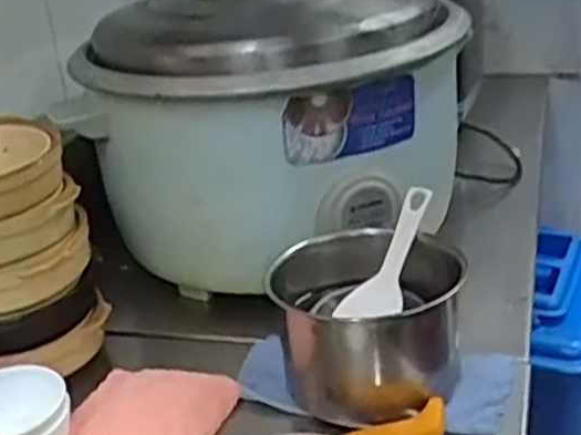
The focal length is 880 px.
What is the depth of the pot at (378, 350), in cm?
80.4
